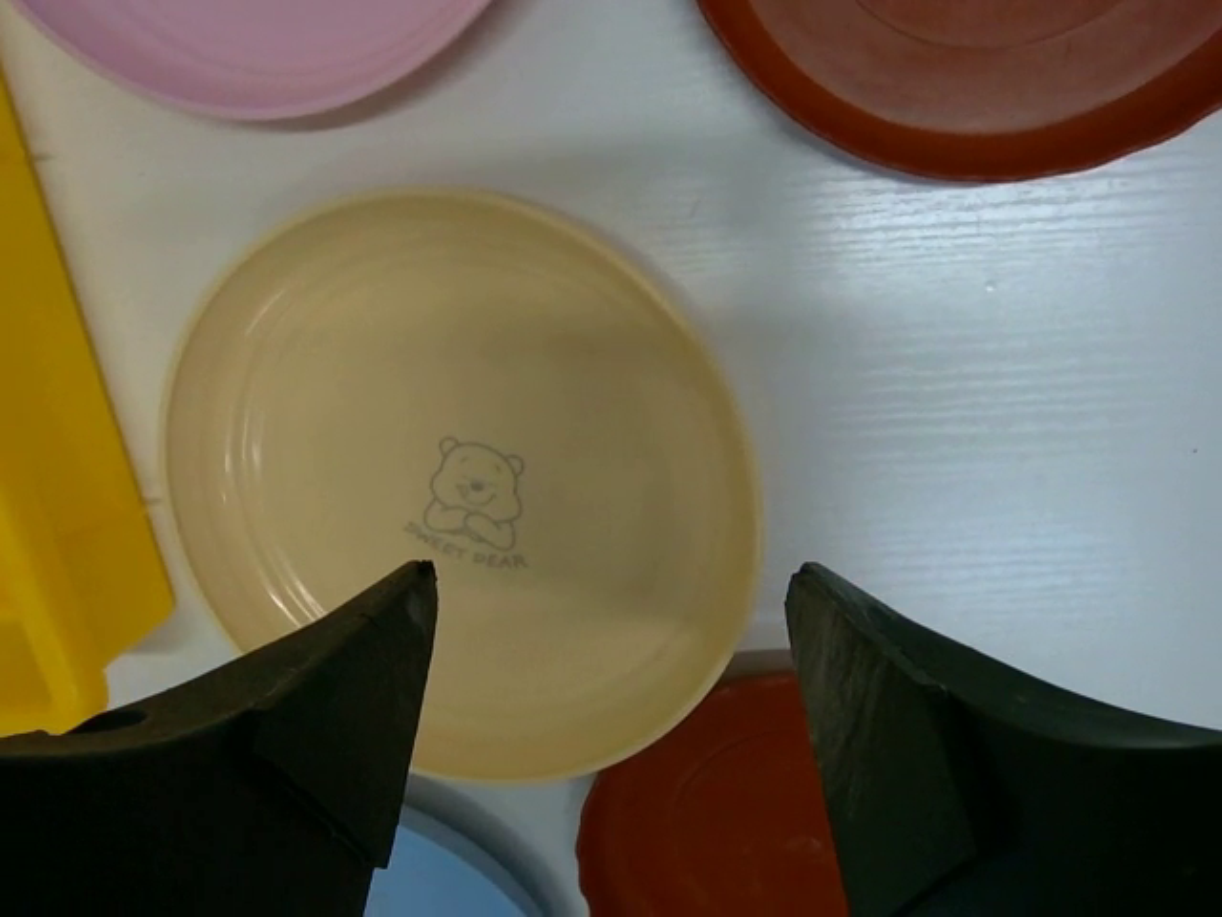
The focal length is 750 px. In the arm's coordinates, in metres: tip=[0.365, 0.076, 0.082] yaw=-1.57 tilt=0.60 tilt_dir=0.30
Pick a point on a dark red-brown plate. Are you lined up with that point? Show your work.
Dark red-brown plate: pixel (707, 826)
Spot straight below the gripper: (672, 452)
Gap right in the image ≈ 0.015 m
Gap up in the image ≈ -0.146 m
Image right, in the arm's axes = (cos(yaw), sin(yaw)) = (cos(-1.57), sin(-1.57)) = (0.001, -1.000)
Image up, in the arm's axes = (-sin(yaw), cos(yaw)) = (1.000, 0.001)
Move = gap right * image right + gap up * image up = 0.015 * (0.001, -1.000) + (-0.146) * (1.000, 0.001) = (-0.146, -0.015) m
Goal = tip + move = (0.365, 0.076) + (-0.146, -0.015) = (0.219, 0.061) m
Distance to move = sqrt((-0.146)^2 + (-0.015)^2) = 0.147 m
Lined up (within 0.02 m)? 0.147 >= 0.02, so no
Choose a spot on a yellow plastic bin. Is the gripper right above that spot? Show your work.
Yellow plastic bin: pixel (83, 574)
Spot straight below the gripper: (672, 452)
Gap right in the image ≈ -0.188 m
Gap up in the image ≈ -0.040 m
Image right, in the arm's axes = (cos(yaw), sin(yaw)) = (cos(-1.57), sin(-1.57)) = (0.001, -1.000)
Image up, in the arm's axes = (-sin(yaw), cos(yaw)) = (1.000, 0.001)
Move = gap right * image right + gap up * image up = -0.188 * (0.001, -1.000) + (-0.040) * (1.000, 0.001) = (-0.040, 0.188) m
Goal = tip + move = (0.365, 0.076) + (-0.040, 0.188) = (0.325, 0.264) m
Distance to move = sqrt((-0.040)^2 + 0.188^2) = 0.192 m
Lined up (within 0.02 m)? 0.192 >= 0.02, so no
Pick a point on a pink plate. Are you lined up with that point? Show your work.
Pink plate: pixel (226, 58)
Spot straight below the gripper: (672, 452)
Gap right in the image ≈ -0.138 m
Gap up in the image ≈ 0.118 m
Image right, in the arm's axes = (cos(yaw), sin(yaw)) = (cos(-1.57), sin(-1.57)) = (0.001, -1.000)
Image up, in the arm's axes = (-sin(yaw), cos(yaw)) = (1.000, 0.001)
Move = gap right * image right + gap up * image up = -0.138 * (0.001, -1.000) + 0.118 * (1.000, 0.001) = (0.118, 0.138) m
Goal = tip + move = (0.365, 0.076) + (0.118, 0.138) = (0.483, 0.214) m
Distance to move = sqrt(0.118^2 + 0.138^2) = 0.182 m
Lined up (within 0.02 m)? 0.182 >= 0.02, so no
